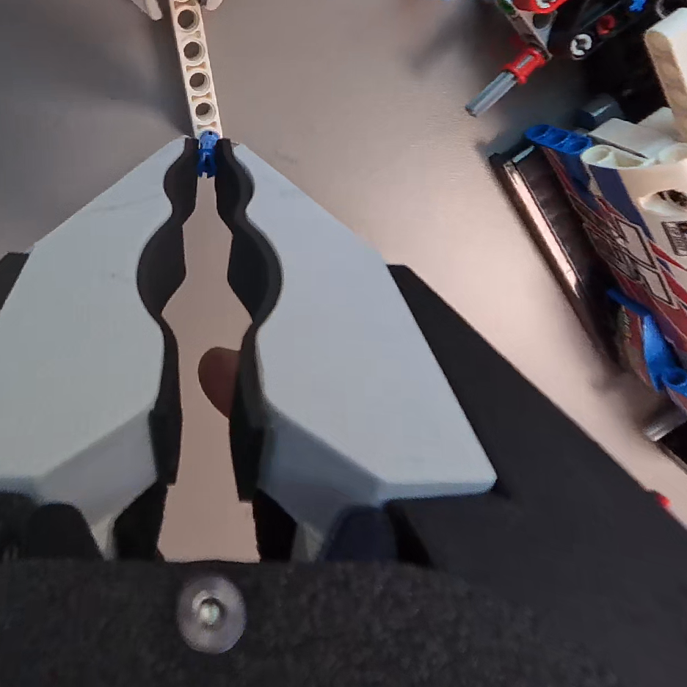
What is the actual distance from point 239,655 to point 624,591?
37 millimetres

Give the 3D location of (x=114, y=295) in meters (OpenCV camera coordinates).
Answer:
(-0.034, -0.007, 0.083)

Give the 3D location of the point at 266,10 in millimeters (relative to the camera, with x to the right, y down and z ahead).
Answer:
(-20, -88, 141)

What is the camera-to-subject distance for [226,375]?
14.0cm

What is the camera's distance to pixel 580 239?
0.694ft

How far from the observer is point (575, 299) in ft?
0.74

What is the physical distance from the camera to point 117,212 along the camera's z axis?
0.317ft

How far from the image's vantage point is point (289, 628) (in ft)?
0.18

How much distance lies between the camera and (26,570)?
0.176ft

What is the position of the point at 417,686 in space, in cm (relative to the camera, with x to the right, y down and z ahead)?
(0.4, 2.5, 5.6)

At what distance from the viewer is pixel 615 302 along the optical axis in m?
0.22

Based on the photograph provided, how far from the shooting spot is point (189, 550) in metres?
0.24

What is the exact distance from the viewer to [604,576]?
69 millimetres

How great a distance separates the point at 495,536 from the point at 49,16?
142mm
